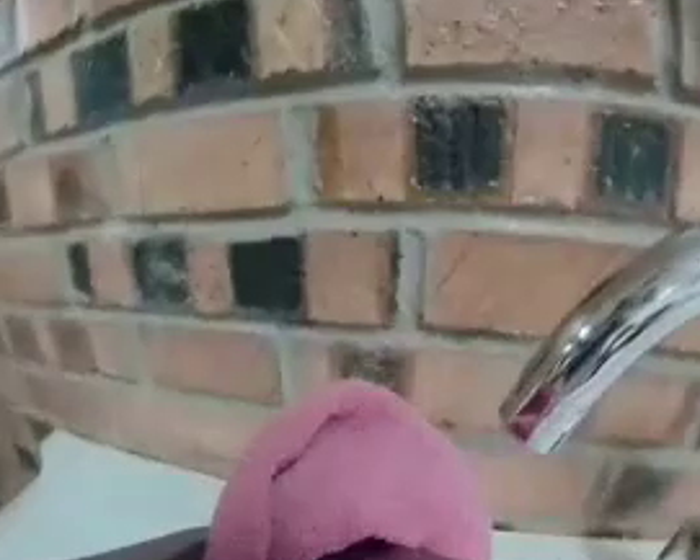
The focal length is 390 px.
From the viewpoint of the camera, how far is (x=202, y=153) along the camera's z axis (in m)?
0.195

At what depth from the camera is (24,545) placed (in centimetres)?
20.6

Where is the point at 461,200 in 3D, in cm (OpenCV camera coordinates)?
(5.1, -3.7, 18.0)

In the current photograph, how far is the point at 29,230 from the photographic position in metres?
0.236

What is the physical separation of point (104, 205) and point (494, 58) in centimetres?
22.6

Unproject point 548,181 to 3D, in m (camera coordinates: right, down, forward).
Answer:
(0.088, -0.044, 0.170)

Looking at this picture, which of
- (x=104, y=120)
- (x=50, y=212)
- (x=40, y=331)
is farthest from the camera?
(x=40, y=331)

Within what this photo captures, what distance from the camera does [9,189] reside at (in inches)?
9.02

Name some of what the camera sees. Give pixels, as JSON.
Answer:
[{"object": "pink cloth", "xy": [339, 494]}]

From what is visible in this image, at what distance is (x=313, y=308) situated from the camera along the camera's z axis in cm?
21.0

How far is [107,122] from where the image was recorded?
0.653 feet

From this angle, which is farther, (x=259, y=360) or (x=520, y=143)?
(x=259, y=360)

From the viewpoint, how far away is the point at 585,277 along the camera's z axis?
7.01 inches

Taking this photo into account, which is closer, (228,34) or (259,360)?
(228,34)

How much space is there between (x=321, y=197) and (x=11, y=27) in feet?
0.829

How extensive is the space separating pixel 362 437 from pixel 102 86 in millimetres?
236

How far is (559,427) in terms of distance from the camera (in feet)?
0.345

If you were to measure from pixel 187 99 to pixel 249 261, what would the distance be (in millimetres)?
93
